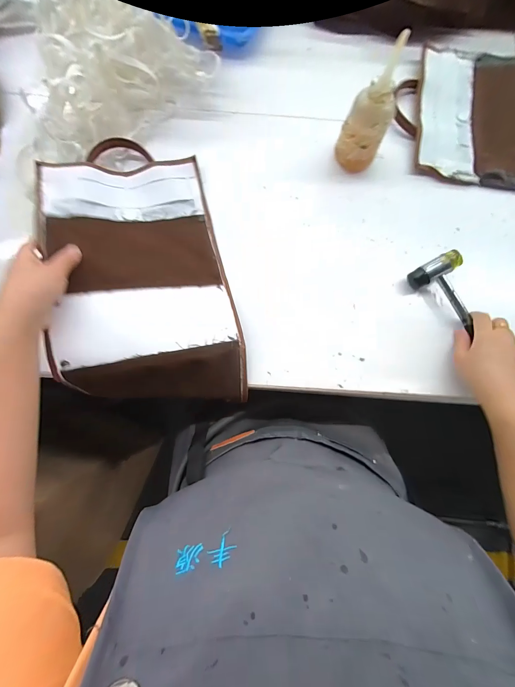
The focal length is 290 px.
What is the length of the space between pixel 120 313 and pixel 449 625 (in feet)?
1.257

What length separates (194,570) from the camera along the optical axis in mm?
170

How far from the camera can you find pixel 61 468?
0.569 metres

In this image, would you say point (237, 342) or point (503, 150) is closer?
point (237, 342)

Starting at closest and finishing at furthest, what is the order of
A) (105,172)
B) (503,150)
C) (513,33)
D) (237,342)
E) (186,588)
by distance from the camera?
1. (186,588)
2. (237,342)
3. (105,172)
4. (503,150)
5. (513,33)

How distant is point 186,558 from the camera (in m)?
0.176

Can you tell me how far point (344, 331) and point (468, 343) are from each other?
162 millimetres

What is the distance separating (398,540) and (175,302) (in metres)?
0.335

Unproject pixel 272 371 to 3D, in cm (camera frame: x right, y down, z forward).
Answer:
(2.1, 4.0, 41.1)

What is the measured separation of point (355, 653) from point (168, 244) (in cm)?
45.3

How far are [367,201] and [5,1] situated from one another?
2.179 ft

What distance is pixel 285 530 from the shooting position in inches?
7.48

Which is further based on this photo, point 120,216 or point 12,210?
point 12,210

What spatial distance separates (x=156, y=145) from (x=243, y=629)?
571 millimetres

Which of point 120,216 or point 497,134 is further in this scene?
point 497,134

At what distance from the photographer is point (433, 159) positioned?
471mm

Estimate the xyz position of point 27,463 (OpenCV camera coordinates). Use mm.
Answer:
(-214, 111, 269)

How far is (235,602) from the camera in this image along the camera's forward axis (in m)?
0.154

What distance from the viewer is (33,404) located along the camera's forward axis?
0.931 feet

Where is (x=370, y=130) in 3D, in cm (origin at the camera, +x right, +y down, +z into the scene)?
(15.6, -29.4, 39.9)

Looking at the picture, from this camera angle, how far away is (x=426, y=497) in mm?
599

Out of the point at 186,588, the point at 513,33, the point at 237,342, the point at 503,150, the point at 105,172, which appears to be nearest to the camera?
the point at 186,588

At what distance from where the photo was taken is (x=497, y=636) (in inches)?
5.75
